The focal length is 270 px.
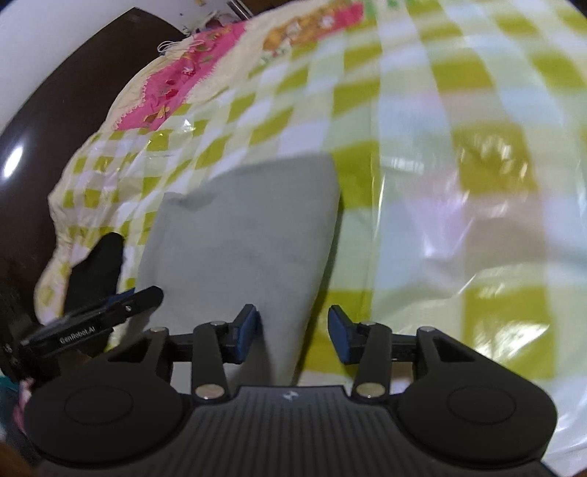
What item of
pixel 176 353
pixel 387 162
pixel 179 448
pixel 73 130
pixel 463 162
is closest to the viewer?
pixel 179 448

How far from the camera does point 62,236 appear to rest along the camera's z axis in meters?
0.67

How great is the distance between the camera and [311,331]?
0.482ft

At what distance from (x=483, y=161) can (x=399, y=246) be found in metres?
0.09

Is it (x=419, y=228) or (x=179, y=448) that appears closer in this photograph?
(x=179, y=448)

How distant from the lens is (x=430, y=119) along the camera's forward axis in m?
0.18

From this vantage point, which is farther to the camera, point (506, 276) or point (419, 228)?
point (419, 228)

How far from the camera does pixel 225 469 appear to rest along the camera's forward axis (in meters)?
0.03

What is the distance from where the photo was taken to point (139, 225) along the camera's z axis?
0.42m

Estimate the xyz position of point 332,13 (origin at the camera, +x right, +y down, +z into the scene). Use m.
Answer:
(0.101, -0.530, 0.448)

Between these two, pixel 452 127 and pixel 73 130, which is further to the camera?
pixel 73 130

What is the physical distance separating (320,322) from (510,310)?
0.352 ft

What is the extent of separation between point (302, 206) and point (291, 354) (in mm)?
87

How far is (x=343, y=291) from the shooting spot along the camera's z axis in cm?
15.9

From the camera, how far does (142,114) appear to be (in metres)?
0.71

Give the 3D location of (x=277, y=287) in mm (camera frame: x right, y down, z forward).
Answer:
(-6, 24, 152)

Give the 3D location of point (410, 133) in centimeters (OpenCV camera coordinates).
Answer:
(9.4, -8.5, 18.1)

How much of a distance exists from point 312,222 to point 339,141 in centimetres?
10.2

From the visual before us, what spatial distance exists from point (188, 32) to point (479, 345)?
1732mm

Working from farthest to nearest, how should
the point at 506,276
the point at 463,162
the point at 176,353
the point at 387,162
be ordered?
1. the point at 387,162
2. the point at 463,162
3. the point at 506,276
4. the point at 176,353

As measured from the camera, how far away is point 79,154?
0.66m

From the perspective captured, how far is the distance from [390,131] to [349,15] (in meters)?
0.40

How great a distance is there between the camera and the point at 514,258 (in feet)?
0.36
